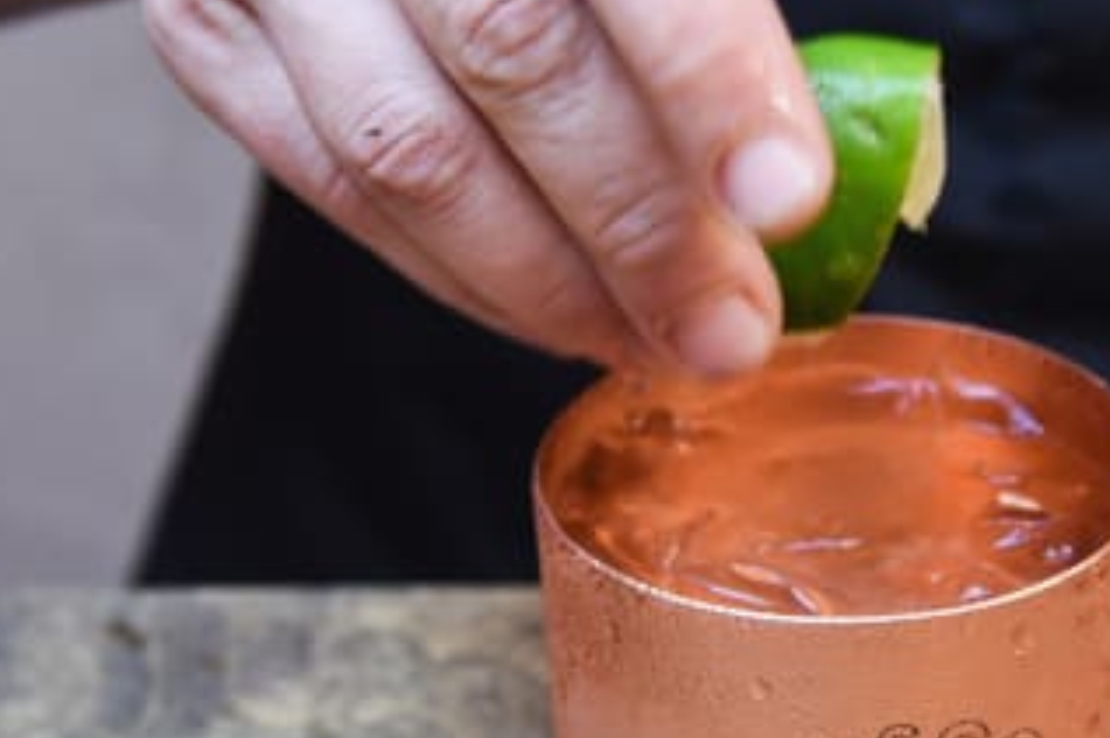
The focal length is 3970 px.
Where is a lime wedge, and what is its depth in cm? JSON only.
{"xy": [866, 169], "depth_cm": 50.7}
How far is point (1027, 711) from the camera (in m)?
0.51
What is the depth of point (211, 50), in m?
0.52
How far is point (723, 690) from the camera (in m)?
0.50
